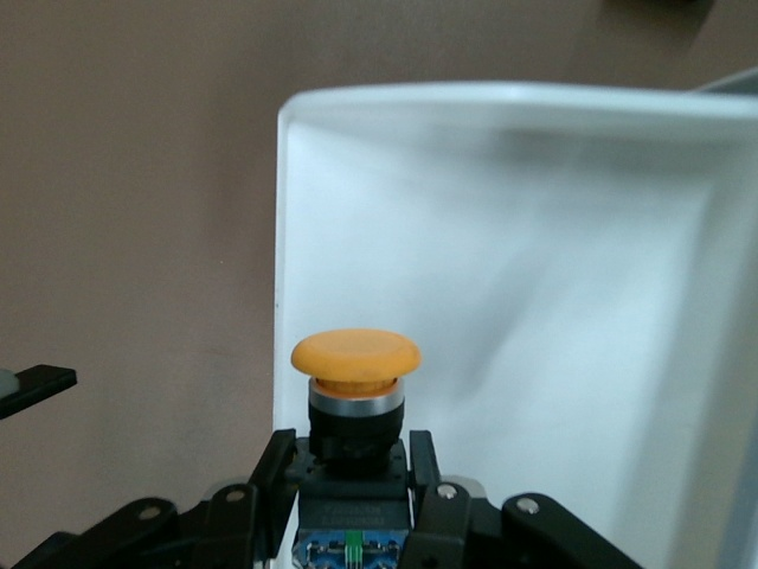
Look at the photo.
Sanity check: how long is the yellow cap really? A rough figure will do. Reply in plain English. Tip to tip, the yellow cap measures about 4 centimeters.
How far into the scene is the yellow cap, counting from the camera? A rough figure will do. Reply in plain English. The yellow cap sits 13 centimeters from the camera.
